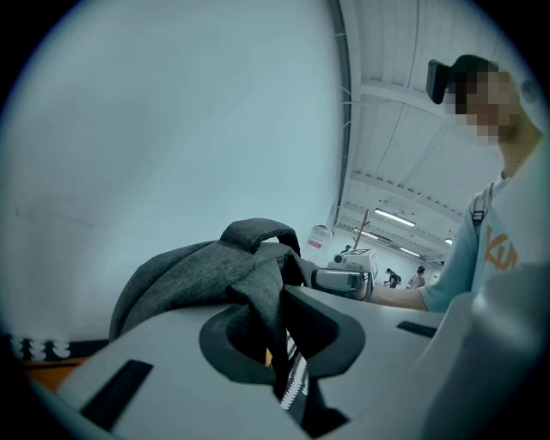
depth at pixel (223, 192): 38.8 cm
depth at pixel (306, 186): 105.2 cm
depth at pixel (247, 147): 40.8 cm
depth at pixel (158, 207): 23.1 cm
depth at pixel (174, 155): 22.5 cm
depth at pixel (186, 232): 31.3 cm
